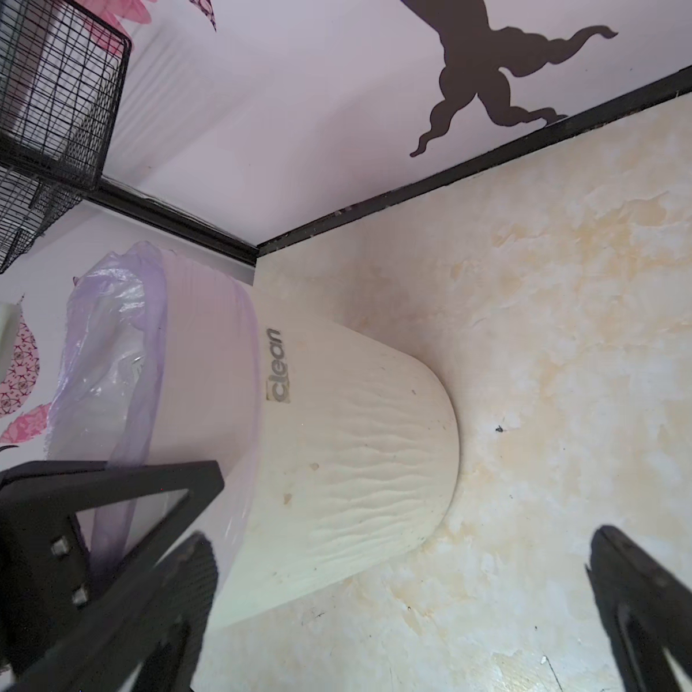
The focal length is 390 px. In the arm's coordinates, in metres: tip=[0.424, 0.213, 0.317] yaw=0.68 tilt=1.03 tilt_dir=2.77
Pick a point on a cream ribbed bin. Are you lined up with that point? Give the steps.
Cream ribbed bin: at (354, 456)
Where the gripper would land if lowered vertically: (632, 506)
Gap right in the picture ~ -0.142 m
Gap up in the picture ~ 0.034 m
Picture right, in the arm's axes = (cos(yaw), sin(yaw)) = (cos(0.68), sin(0.68)) = (0.778, 0.629)
Picture up, in the arm's axes = (-sin(yaw), cos(yaw)) = (-0.629, 0.778)
Move = gap right * picture right + gap up * picture up = -0.142 * (0.778, 0.629) + 0.034 * (-0.629, 0.778) = (-0.132, -0.063) m
Target = tip + move = (0.424, 0.213) + (-0.132, -0.063) = (0.292, 0.150) m
Distance to move = sqrt((-0.132)**2 + (-0.063)**2) = 0.146 m
Lined up (within 0.02 m)? 0.146 >= 0.02, so no
